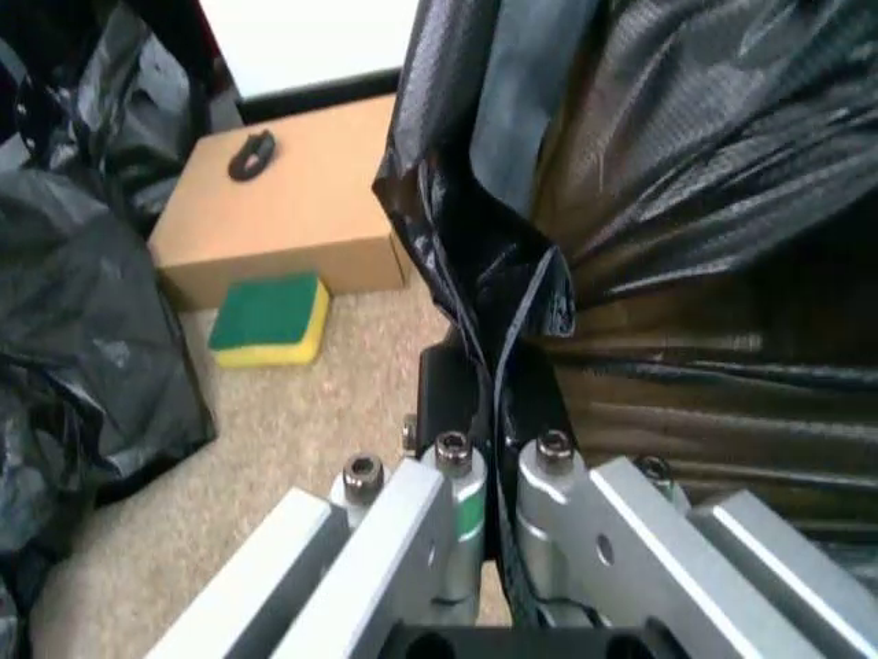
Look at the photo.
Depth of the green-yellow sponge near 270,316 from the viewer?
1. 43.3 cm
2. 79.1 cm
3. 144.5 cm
1
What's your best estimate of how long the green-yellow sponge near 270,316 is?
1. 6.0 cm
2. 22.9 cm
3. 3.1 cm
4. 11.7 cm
4
